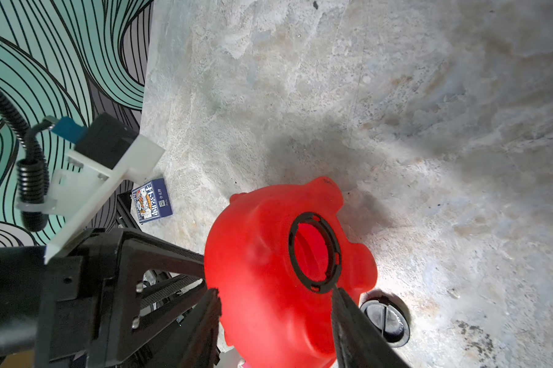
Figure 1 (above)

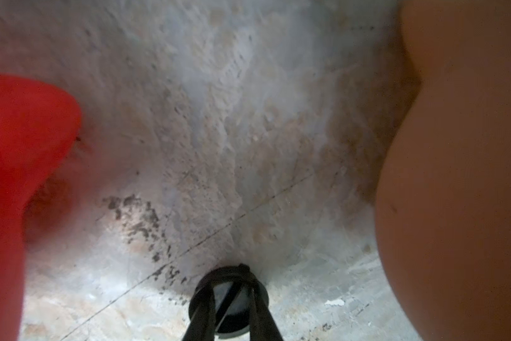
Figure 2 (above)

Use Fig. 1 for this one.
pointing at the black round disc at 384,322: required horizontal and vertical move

Right by 9 cm, down by 8 cm.

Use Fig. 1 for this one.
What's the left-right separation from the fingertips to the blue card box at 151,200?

Left by 20 cm.

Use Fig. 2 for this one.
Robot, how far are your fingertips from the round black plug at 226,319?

1 cm.

